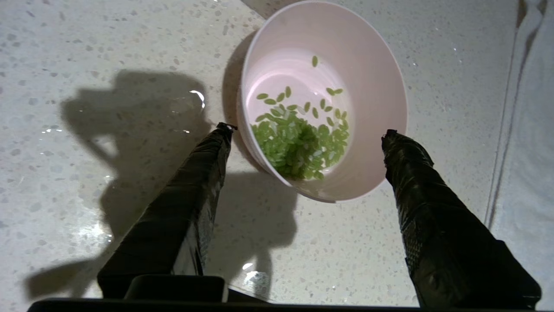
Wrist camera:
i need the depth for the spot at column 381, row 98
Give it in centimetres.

approx. 21.1 centimetres

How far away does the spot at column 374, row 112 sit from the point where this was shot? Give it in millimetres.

approx. 216 millimetres

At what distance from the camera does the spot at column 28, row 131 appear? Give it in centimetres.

approx. 14.3 centimetres

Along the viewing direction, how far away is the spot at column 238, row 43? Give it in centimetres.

approx. 20.2 centimetres

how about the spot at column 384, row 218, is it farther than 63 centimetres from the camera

nope

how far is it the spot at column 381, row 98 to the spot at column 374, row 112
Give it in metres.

approx. 0.011 metres

